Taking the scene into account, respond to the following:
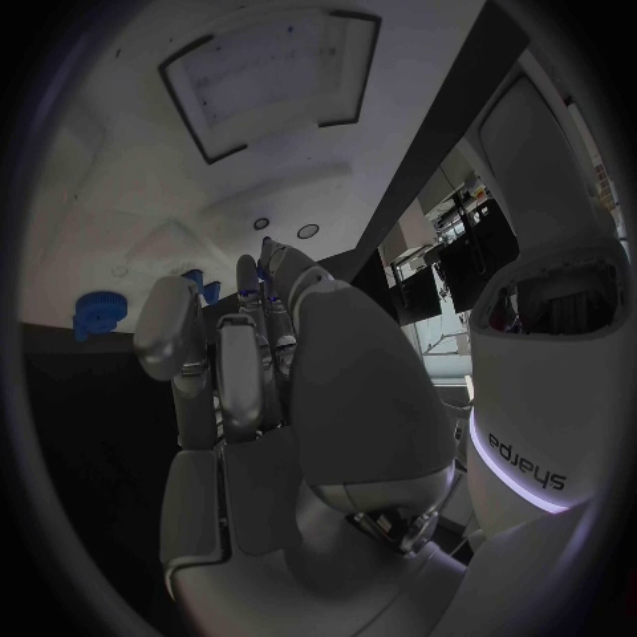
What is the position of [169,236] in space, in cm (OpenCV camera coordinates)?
(-10.1, -4.5, 9.6)

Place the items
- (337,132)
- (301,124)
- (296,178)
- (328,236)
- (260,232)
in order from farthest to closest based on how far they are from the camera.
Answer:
1. (328,236)
2. (260,232)
3. (296,178)
4. (337,132)
5. (301,124)

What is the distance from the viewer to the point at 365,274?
1.355 metres

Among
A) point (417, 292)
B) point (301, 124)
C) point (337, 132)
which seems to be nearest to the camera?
point (301, 124)

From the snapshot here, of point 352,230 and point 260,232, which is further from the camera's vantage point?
point 352,230

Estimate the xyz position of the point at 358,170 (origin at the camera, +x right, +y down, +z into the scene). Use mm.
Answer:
(35, -90, 117)

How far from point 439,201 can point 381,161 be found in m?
0.959

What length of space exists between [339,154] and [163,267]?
15.4 cm

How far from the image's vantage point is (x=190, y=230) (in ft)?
0.339

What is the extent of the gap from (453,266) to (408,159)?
3.700ft

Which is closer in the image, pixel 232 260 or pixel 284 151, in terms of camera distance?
pixel 284 151

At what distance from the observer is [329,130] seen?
80mm

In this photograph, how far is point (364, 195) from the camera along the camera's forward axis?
0.493 ft

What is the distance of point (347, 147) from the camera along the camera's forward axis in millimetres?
94

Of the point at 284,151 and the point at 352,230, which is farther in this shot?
the point at 352,230

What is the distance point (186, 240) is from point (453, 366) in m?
4.139

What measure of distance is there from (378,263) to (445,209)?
62.1 cm

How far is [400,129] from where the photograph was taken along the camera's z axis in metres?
0.087

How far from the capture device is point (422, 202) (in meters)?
0.844

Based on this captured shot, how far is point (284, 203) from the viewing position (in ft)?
0.387

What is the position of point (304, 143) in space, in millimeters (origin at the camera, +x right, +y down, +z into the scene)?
(-5, -80, 84)

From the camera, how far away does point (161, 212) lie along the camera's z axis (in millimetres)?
78
